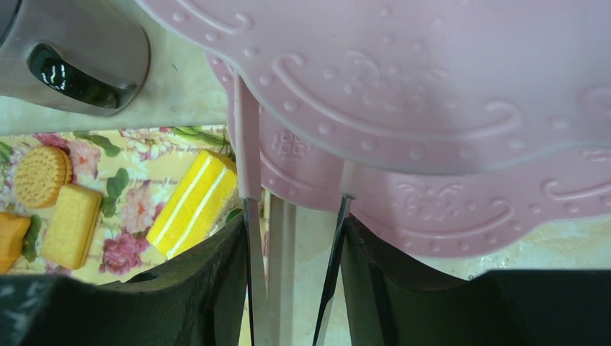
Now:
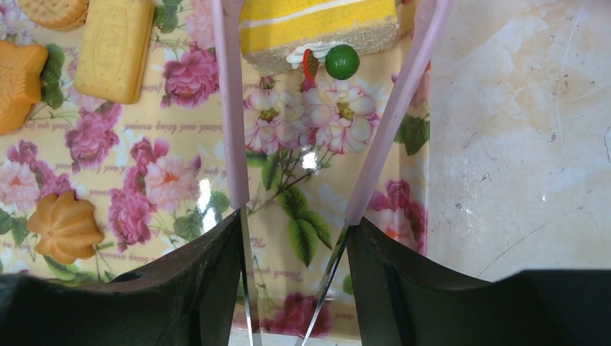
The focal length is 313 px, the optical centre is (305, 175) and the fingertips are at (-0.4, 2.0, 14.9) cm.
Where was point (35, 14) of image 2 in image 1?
[24, 200]
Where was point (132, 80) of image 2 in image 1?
[78, 253]
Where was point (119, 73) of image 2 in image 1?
[70, 248]
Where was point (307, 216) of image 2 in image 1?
out of view
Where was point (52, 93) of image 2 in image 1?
[30, 250]
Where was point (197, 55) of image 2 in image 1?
[125, 237]
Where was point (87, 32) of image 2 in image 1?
[54, 215]
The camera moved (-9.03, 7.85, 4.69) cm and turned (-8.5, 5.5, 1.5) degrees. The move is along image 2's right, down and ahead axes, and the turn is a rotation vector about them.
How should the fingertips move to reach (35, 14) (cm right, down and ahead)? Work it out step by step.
Match in image 1: (24, 200)
Lens distortion: small
Without the rotation = (24, 200) rotated by (8.5, -5.5, -1.5) degrees = (-34, 162)
Parallax in y = 162 - 14 = 148 px
Pixels from centre = 162 - 175 = -13 px
Depth = (focal length * move down - pixels from centre * move ahead) / parallax = (313 * 7.85 - (-13) * 4.69) / 148 = (2457.05 - (-60.97)) / 148 = 2518.02 / 148 = 17.0 cm
Right of the camera ≈ -14.9 cm
Down from the camera ≈ -8.8 cm
From the fingertips = (right, down, depth) - fingertips = (-14.9, -8.8, 17.0) - (-0.4, 2.0, 14.9) = (-14.5, -10.8, 2.1) cm
Between the fingers? no
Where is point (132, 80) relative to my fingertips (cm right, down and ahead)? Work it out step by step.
Match in image 1: (78, 253)
Lens distortion: small
Without the rotation = (78, 253) rotated by (8.5, -5.5, -1.5) degrees = (38, 216)
Parallax in y = 216 - 80 = 136 px
Pixels from centre = 216 - 175 = 41 px
Depth = (focal length * move down - pixels from centre * move ahead) / parallax = (313 * 7.85 - 41 * 4.69) / 136 = (2457.05 - 192.29) / 136 = 2264.76 / 136 = 16.7 cm
Right of the camera ≈ -9.4 cm
Down from the camera ≈ -5.1 cm
From the fingertips = (right, down, depth) - fingertips = (-9.4, -5.1, 16.7) - (-0.4, 2.0, 14.9) = (-9.0, -7.1, 1.8) cm
Between the fingers? no
